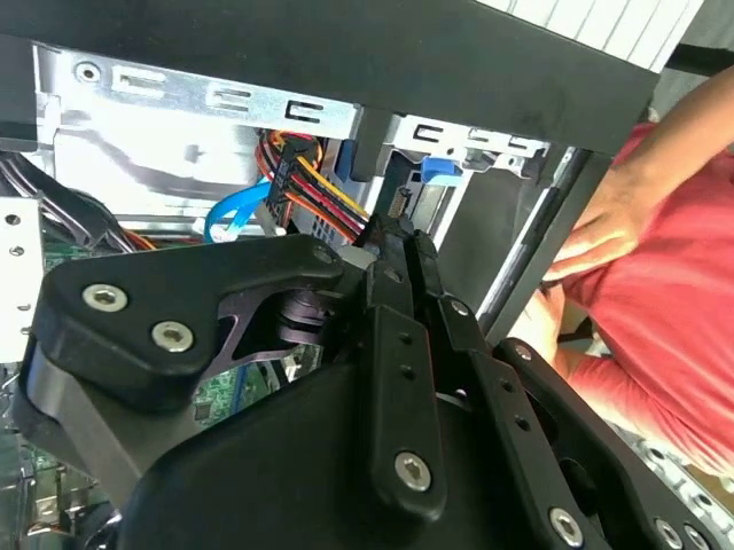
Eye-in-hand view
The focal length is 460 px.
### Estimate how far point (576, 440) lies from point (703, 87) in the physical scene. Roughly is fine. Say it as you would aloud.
Sixty-three centimetres.

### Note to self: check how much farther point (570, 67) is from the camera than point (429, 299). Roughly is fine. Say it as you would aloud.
Four centimetres.

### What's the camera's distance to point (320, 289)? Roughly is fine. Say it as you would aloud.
Eleven centimetres.

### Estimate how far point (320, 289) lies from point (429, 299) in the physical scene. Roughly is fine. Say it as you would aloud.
Three centimetres.

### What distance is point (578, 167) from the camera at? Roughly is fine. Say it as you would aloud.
Twenty centimetres.

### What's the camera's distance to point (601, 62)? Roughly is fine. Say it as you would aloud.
Seventeen centimetres.

